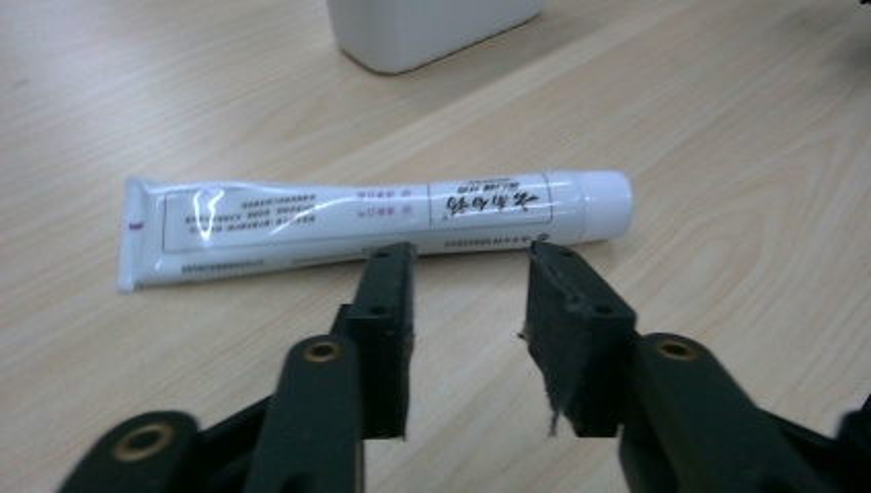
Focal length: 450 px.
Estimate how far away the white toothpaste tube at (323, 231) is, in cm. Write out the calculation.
Real size ≈ 20.0 cm
Opposite edges: (123, 235), (628, 225)
Size in pixels = sqrt((628 - 123)^2 + (235 - 225)^2) = 505 px
Distance from the camera = focal length * real size / size in pixels = 450 * 20.0 / 505 = 17.8 cm
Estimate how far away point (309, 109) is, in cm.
24.6
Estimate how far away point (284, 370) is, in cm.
6.7
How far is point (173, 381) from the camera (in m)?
0.15
